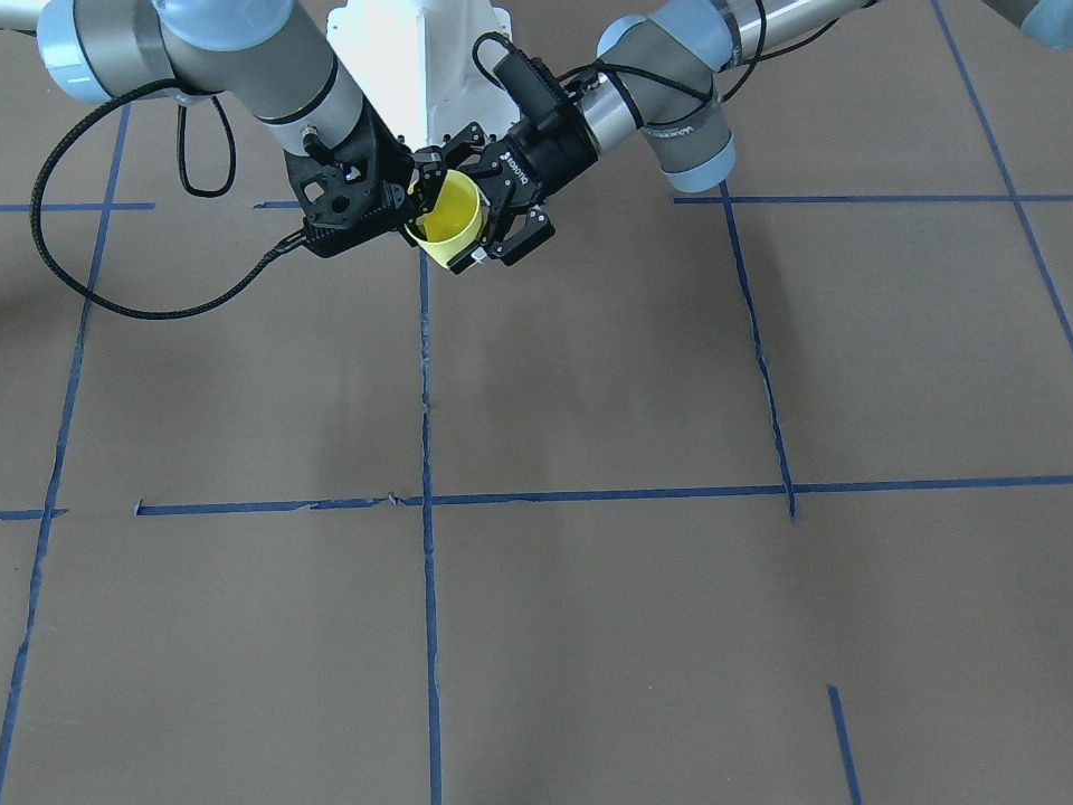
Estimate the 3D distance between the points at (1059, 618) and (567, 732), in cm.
53.7
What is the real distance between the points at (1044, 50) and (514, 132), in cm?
98.2
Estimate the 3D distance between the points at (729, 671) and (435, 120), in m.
0.76
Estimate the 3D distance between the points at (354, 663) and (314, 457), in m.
0.22
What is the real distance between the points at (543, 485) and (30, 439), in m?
0.56
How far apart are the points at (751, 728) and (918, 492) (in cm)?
32.9
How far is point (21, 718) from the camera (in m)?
0.73
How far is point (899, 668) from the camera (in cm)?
78.2
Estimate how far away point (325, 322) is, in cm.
91.8
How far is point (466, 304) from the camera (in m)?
0.94
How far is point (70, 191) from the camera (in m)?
0.97
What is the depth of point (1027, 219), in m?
1.02
